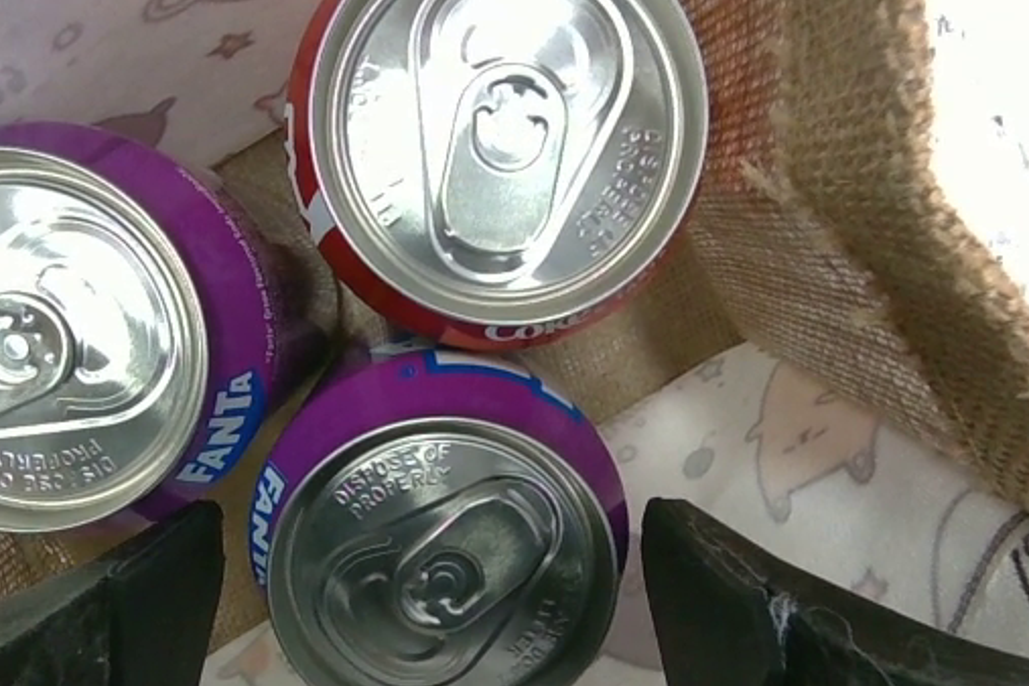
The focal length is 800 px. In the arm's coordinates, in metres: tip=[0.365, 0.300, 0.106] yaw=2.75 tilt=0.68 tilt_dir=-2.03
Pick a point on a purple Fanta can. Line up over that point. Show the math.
Purple Fanta can: pixel (441, 522)
Spot straight below the gripper: (434, 511)
Offset right in the image ≈ 0.000 m
Offset up in the image ≈ 0.008 m
Image right, in the arm's axes = (cos(yaw), sin(yaw)) = (cos(2.75), sin(2.75)) = (-0.924, 0.382)
Image up, in the arm's axes = (-sin(yaw), cos(yaw)) = (-0.382, -0.924)
Move = offset right × image right + offset up × image up = 0.000 × (-0.924, 0.382) + 0.008 × (-0.382, -0.924) = (-0.003, -0.007) m
Target = tip + move = (0.365, 0.300) + (-0.003, -0.007) = (0.362, 0.293) m
Length of the move = √((-0.003)² + (-0.007)²) = 0.008 m
Lined up before the move (within 0.02 m)? 0.008 < 0.02, so yes
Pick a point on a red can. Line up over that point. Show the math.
Red can: pixel (496, 94)
Spot straight below the gripper: (434, 511)
Offset right in the image ≈ 0.008 m
Offset up in the image ≈ 0.068 m
Image right, in the arm's axes = (cos(yaw), sin(yaw)) = (cos(2.75), sin(2.75)) = (-0.924, 0.382)
Image up, in the arm's axes = (-sin(yaw), cos(yaw)) = (-0.382, -0.924)
Move = offset right × image right + offset up × image up = 0.008 × (-0.924, 0.382) + 0.068 × (-0.382, -0.924) = (-0.033, -0.060) m
Target = tip + move = (0.365, 0.300) + (-0.033, -0.060) = (0.332, 0.240) m
Length of the move = √((-0.033)² + (-0.060)²) = 0.068 m
Lined up before the move (within 0.02 m)? 0.068 ≥ 0.02, so no
